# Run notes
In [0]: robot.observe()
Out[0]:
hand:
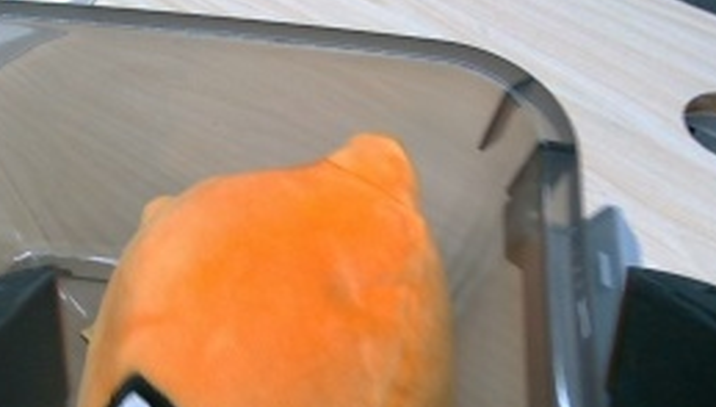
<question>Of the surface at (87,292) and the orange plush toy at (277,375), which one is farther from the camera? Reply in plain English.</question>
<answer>The surface at (87,292) is deeper.</answer>
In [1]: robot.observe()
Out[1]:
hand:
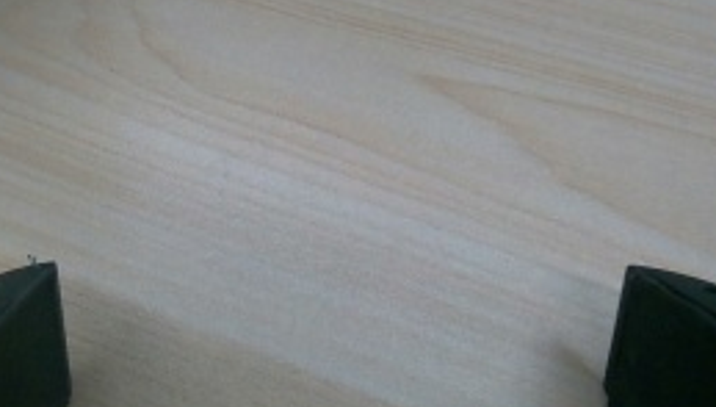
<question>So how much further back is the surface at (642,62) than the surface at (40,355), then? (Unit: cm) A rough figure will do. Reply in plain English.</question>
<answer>The surface at (642,62) is 8 cm farther back.</answer>
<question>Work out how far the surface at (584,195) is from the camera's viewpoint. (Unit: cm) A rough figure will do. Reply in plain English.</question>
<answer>About 12 cm from the camera.</answer>
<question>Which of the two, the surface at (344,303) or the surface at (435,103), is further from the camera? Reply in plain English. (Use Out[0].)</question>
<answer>I think the surface at (435,103).</answer>
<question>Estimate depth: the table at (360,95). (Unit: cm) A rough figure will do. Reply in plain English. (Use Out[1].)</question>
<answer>13 cm.</answer>
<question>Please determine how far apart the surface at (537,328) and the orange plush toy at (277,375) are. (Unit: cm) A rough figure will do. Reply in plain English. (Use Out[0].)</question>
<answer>Approximately 6 cm.</answer>
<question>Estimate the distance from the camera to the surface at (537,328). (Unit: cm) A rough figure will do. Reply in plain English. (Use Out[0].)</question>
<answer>It's about 14 cm away.</answer>
